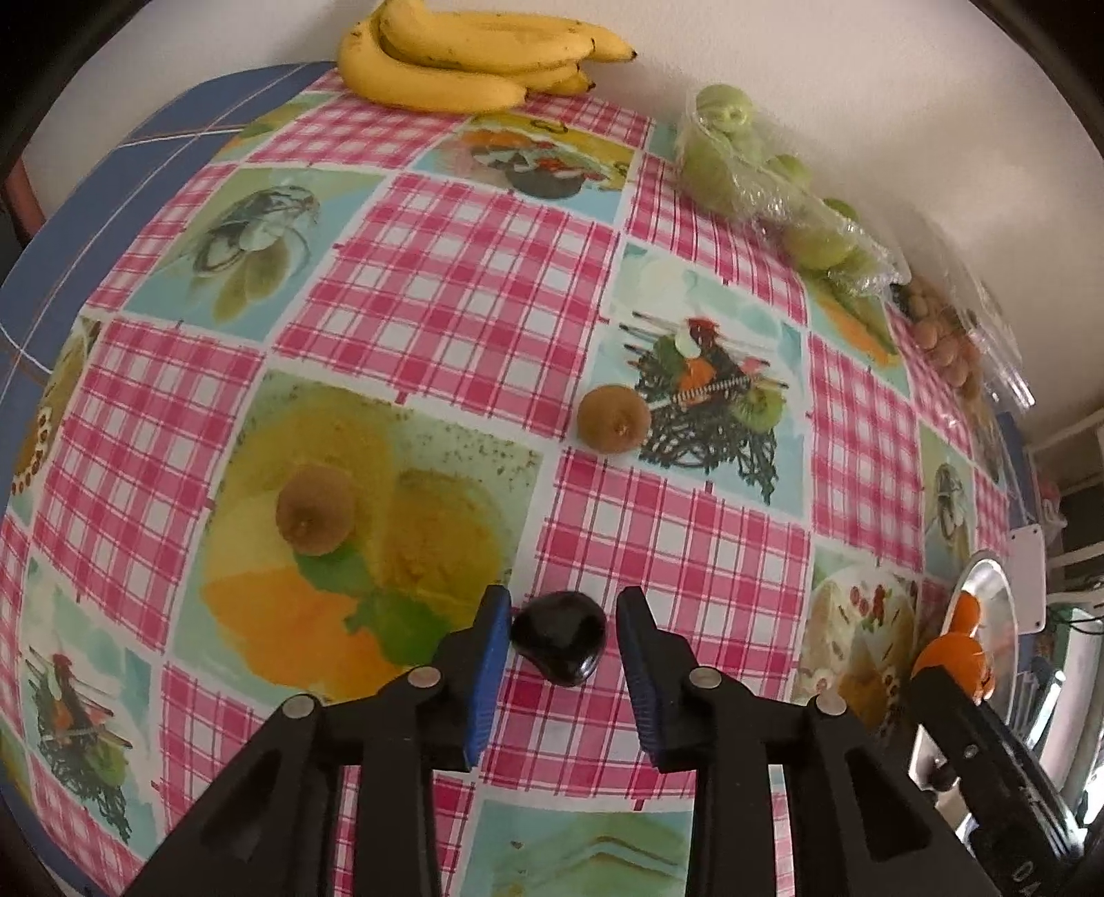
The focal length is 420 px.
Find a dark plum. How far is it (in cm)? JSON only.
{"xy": [559, 646], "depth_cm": 11.6}
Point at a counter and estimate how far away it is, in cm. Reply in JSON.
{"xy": [442, 290], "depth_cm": 15.7}
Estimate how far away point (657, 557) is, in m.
0.150
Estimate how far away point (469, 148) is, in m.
0.186
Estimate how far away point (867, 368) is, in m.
0.218
